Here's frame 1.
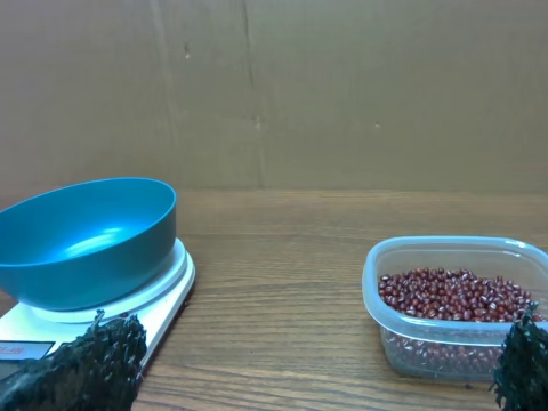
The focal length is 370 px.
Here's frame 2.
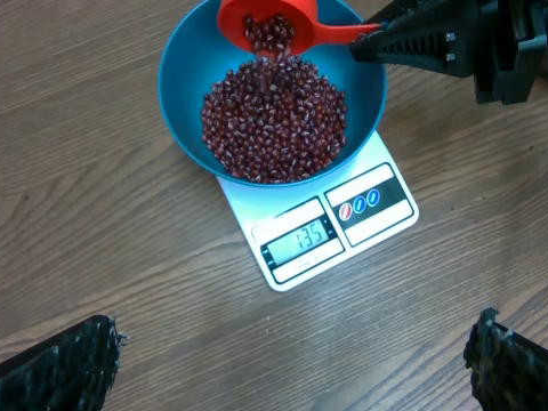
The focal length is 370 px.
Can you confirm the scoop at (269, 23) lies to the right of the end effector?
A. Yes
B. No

B.

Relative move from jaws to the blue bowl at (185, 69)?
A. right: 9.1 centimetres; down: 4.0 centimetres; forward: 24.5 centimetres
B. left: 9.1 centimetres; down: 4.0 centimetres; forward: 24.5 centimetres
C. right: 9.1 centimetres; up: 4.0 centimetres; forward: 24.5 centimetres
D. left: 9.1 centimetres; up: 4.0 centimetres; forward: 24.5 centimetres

D.

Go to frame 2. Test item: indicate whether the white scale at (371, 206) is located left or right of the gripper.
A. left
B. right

B.

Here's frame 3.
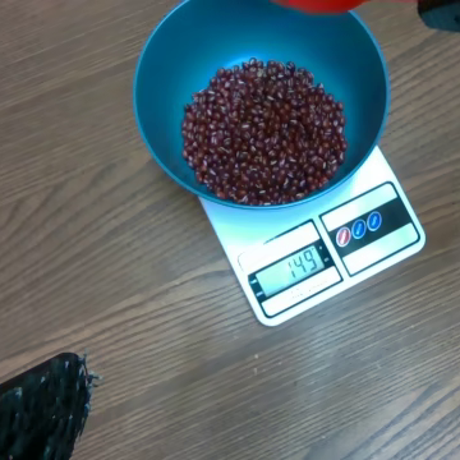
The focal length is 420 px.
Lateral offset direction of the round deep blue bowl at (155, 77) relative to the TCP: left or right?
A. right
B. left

B.

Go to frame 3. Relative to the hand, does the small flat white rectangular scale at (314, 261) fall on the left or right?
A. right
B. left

A.

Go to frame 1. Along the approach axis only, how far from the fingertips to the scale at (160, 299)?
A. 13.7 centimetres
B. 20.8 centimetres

B.

